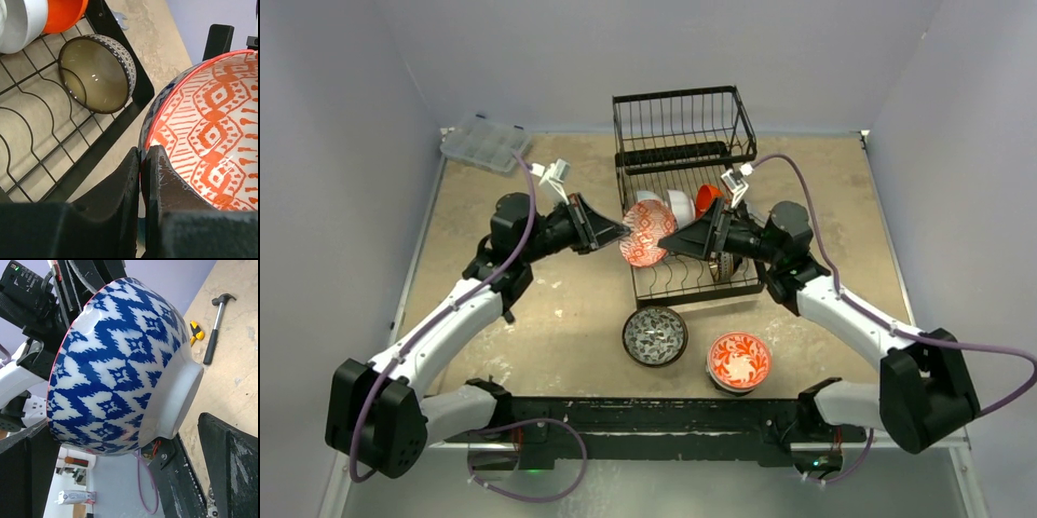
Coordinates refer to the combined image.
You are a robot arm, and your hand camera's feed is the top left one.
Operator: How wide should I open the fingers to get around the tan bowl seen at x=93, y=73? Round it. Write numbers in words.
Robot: eleven centimetres
